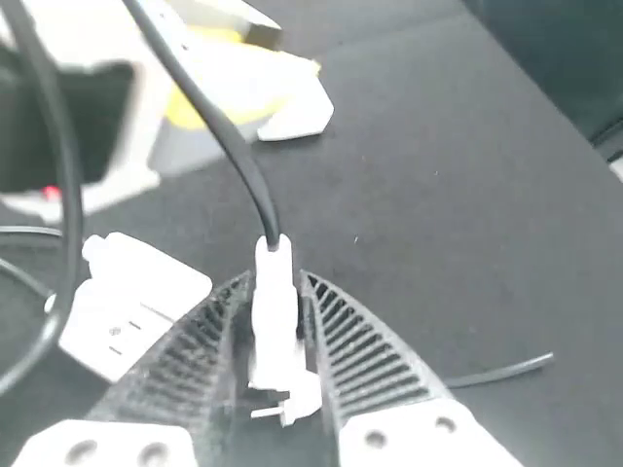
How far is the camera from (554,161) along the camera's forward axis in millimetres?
368

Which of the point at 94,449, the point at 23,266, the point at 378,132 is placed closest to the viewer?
the point at 94,449

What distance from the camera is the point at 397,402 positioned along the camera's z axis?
0.083 m

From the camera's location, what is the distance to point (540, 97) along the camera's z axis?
0.408 m

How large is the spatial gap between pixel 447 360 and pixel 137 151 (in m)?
0.207

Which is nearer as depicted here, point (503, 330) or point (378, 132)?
point (503, 330)

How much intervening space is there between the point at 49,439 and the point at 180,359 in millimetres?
27

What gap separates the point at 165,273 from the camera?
7.64 inches

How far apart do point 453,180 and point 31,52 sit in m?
0.283

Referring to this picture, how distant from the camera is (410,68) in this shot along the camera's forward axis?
36.4 centimetres

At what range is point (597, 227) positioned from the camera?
345 millimetres

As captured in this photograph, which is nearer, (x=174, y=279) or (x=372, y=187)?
(x=174, y=279)

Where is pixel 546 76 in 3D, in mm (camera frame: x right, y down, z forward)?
(308, -193, 569)

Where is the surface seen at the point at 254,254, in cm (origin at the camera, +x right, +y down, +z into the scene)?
(-2.8, 1.5, 24.1)

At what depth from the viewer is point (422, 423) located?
0.077 meters

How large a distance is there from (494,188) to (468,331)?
121 millimetres

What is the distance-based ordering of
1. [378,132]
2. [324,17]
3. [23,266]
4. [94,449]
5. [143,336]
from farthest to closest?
[324,17], [378,132], [23,266], [143,336], [94,449]

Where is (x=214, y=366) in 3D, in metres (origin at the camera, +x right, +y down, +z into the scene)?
(-0.019, 0.029, 0.091)

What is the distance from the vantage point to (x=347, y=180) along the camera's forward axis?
0.287m

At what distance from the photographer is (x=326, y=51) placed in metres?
0.340

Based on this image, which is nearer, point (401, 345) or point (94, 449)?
point (94, 449)

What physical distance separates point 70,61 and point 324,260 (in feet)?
0.596

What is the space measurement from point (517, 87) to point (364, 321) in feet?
1.242
